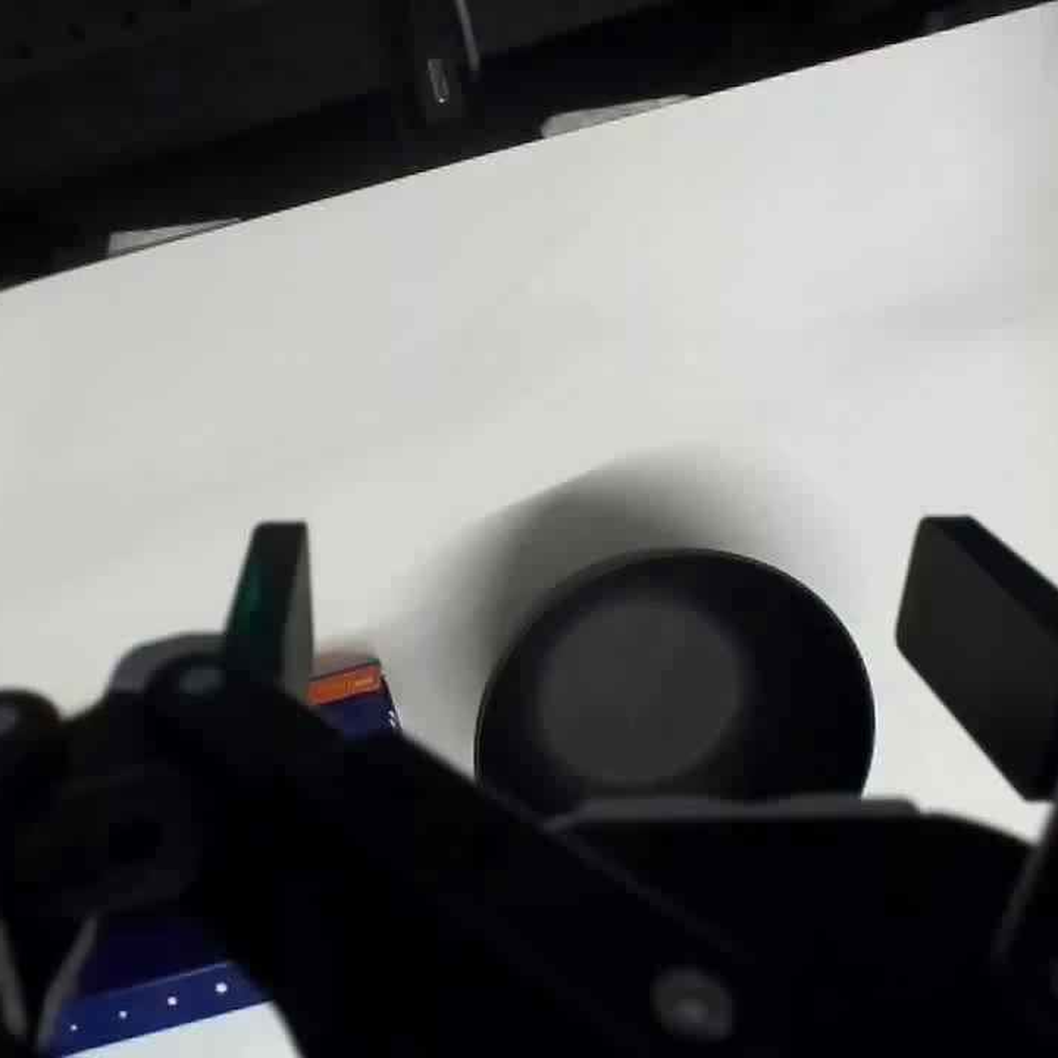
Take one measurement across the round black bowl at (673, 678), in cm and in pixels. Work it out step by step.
Actual size ~ 15.8 cm
Opposite edges: (484, 690), (863, 664)
Apparent size = sqrt((863 - 484)**2 + (690 - 664)**2) = 380 px
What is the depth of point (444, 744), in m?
0.510
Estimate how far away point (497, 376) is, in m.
0.474
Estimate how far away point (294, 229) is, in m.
0.459
